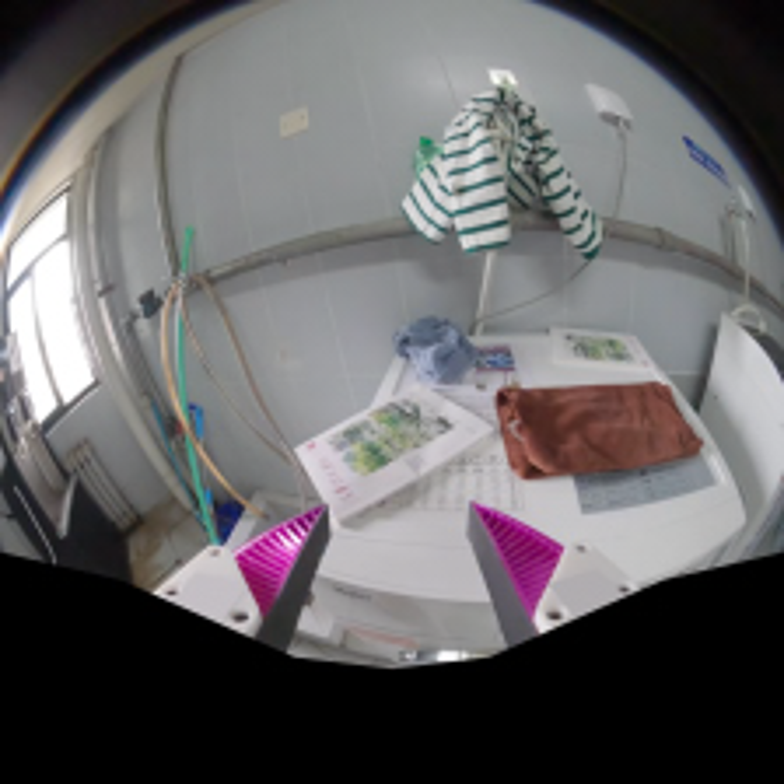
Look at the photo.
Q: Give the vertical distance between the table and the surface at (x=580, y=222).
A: Its height is 26.9 cm.
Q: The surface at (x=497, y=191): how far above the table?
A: Its height is 31.2 cm.
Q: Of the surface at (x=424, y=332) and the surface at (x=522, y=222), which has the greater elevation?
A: It's the surface at (x=522, y=222).
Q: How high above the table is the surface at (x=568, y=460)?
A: Its height is 1.9 cm.
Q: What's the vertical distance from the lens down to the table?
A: The camera is at 27.5 cm.
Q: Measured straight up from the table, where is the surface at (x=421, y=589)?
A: Its height is 0.0 cm.
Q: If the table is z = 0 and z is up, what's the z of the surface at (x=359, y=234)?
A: Its height is 25.4 cm.
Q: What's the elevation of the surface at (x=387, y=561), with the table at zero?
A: Its height is 0.0 cm.
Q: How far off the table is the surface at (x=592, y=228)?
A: It's 26.0 cm up.
